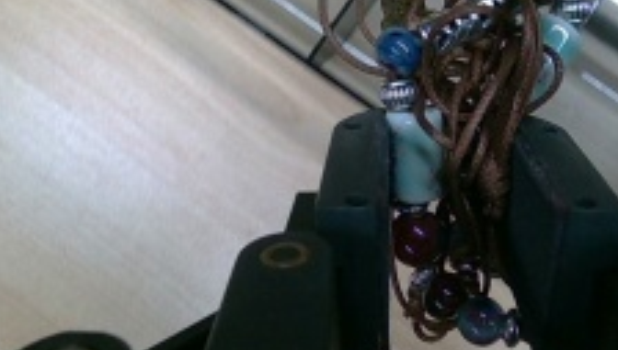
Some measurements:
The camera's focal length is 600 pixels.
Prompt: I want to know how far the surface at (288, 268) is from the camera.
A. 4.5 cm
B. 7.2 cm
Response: B. 7.2 cm

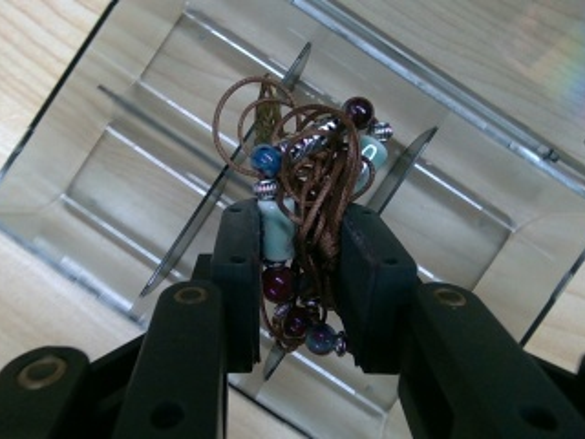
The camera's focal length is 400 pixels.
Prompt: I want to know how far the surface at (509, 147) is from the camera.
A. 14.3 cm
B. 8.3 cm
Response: A. 14.3 cm

